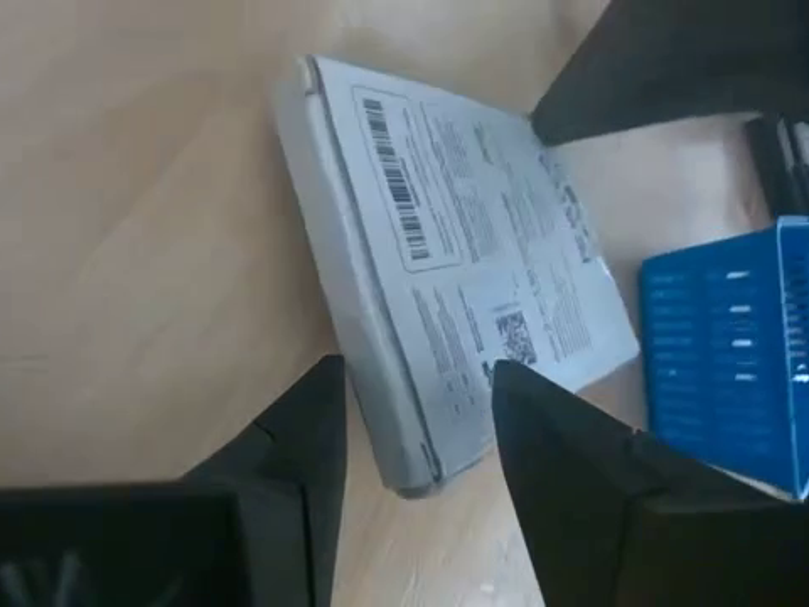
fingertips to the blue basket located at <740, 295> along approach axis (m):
0.106
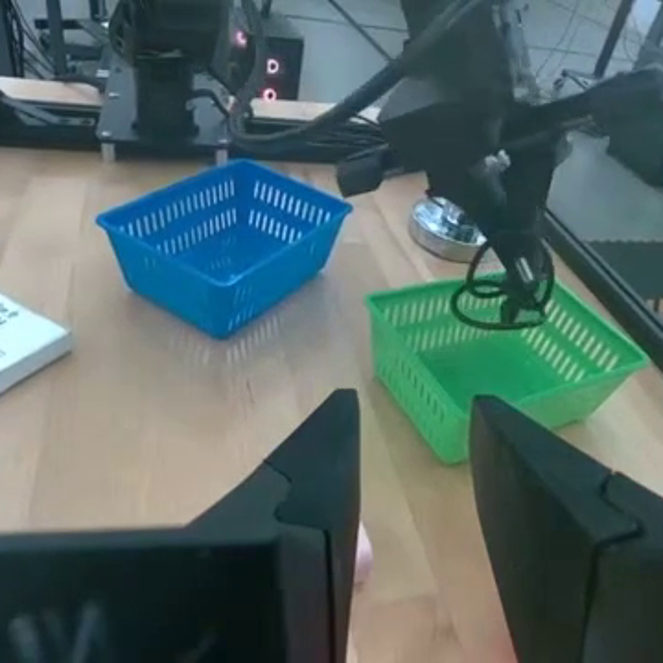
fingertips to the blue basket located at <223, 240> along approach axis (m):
0.393
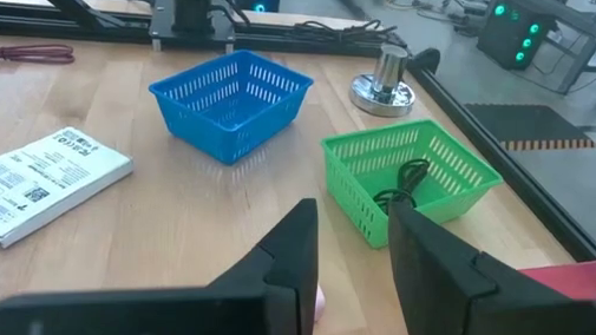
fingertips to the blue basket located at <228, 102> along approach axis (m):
0.390
